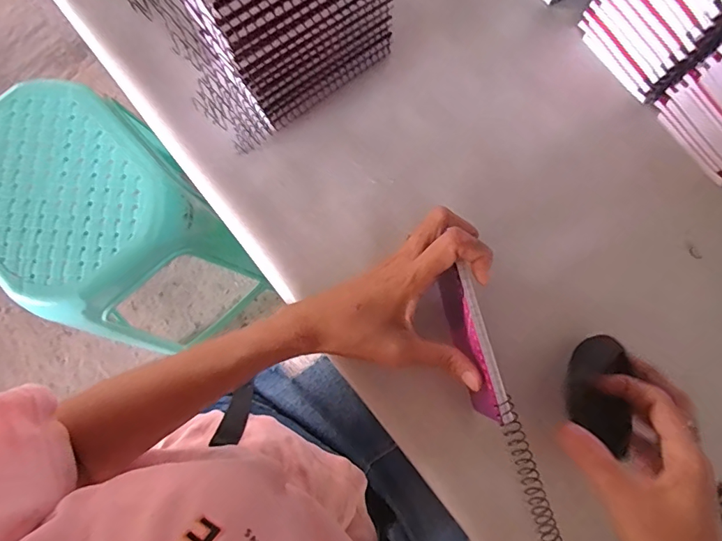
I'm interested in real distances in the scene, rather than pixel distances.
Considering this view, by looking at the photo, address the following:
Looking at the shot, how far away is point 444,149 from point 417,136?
25mm

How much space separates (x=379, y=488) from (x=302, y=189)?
0.334 meters

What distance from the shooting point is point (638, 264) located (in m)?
0.403

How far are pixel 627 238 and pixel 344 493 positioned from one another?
1.091ft

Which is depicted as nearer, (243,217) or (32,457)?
(32,457)

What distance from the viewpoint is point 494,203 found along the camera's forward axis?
39.3 centimetres

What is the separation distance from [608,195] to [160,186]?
0.560 meters

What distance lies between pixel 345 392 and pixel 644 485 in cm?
31.7

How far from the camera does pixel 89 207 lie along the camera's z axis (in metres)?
0.637

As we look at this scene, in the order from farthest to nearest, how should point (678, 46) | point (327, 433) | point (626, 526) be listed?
point (327, 433) → point (678, 46) → point (626, 526)

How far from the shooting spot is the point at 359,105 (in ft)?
1.317

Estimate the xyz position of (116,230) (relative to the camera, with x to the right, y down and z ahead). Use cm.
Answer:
(-32.8, -5.4, 63.3)

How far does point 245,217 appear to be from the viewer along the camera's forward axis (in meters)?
0.391

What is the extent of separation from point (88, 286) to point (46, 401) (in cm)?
35.2

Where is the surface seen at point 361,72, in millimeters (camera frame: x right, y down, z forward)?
(1, -172, 408)

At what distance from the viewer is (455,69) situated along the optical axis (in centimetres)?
41.6

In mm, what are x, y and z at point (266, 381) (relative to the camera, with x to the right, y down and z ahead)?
(-106, 125, 530)

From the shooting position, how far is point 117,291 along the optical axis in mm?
662

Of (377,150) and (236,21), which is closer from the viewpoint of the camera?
(236,21)

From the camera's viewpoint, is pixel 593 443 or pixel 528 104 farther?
pixel 528 104

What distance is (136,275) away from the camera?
662 mm

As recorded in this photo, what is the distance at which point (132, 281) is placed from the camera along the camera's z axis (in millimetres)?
666

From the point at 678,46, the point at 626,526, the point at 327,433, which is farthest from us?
the point at 327,433
